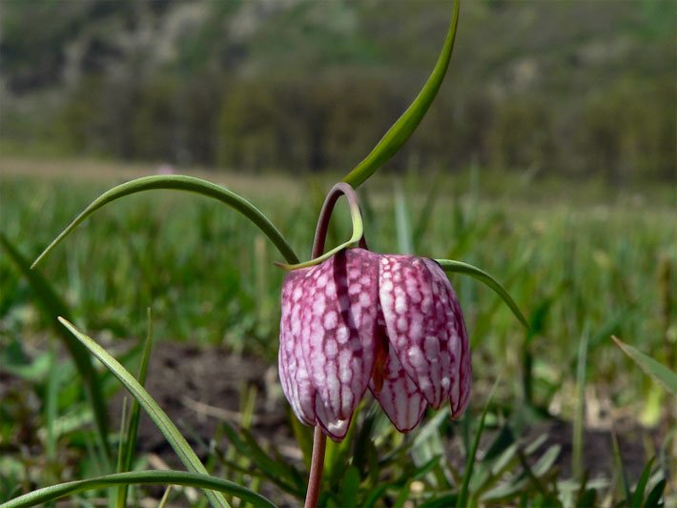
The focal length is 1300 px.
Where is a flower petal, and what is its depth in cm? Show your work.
Pixel: (341, 329)
Opposite edges: (336, 434), (345, 251)
Size in the image = √((345 − 336)² + (434 − 251)²) = 183 px
Physical size ≈ 3.6 cm
Depth = focal length × physical size / size in the image = 1300 × 3.6 / 183 = 25.6 cm
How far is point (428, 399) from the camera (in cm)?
25.9
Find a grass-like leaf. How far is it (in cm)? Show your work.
Pixel: (189, 188)
Opposite edges: (82, 211), (276, 228)
Size in the image = √((276 − 82)² + (228 − 211)²) = 195 px
Physical size ≈ 4.0 cm
Depth = focal length × physical size / size in the image = 1300 × 4.0 / 195 = 26.7 cm
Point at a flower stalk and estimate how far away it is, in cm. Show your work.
Pixel: (315, 256)
Opposite edges: (312, 505), (340, 182)
Size in the image = √((340 − 312)² + (505 − 182)²) = 324 px
Physical size ≈ 6.8 cm
Depth = focal length × physical size / size in the image = 1300 × 6.8 / 324 = 27.3 cm
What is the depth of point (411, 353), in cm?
25.6
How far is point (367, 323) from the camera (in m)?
0.257
